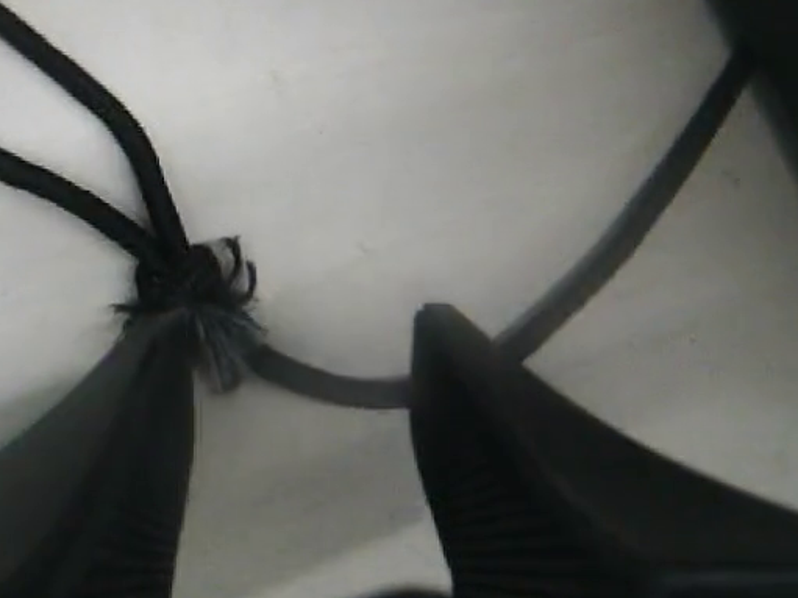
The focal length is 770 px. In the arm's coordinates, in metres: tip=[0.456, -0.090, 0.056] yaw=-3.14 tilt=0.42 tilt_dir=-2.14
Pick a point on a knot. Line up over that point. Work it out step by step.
Knot: at (199, 286)
Where the gripper would land: (233, 322)
Offset right in the image ≈ -0.009 m
Offset up in the image ≈ 0.009 m
Image right, in the arm's axes = (cos(yaw), sin(yaw)) = (cos(-3.14), sin(-3.14)) = (-1.000, -0.002)
Image up, in the arm's axes = (-sin(yaw), cos(yaw)) = (0.002, -1.000)
Move = offset right * image right + offset up * image up = -0.009 * (-1.000, -0.002) + 0.009 * (0.002, -1.000) = (0.009, -0.009) m
New position = tip + move = (0.456, -0.090) + (0.009, -0.009) = (0.465, -0.099) m
Length of the move = sqrt(0.009^2 + (-0.009)^2) = 0.013 m
Lined up already (within 0.02 m)? 0.013 < 0.02, so yes
